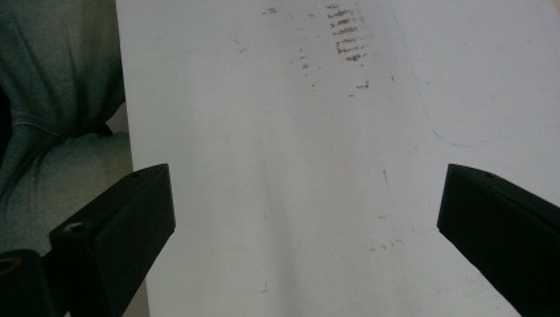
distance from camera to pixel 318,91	297mm
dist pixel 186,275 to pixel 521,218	248mm
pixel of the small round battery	small round battery not found
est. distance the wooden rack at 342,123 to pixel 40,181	not visible
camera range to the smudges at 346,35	313mm
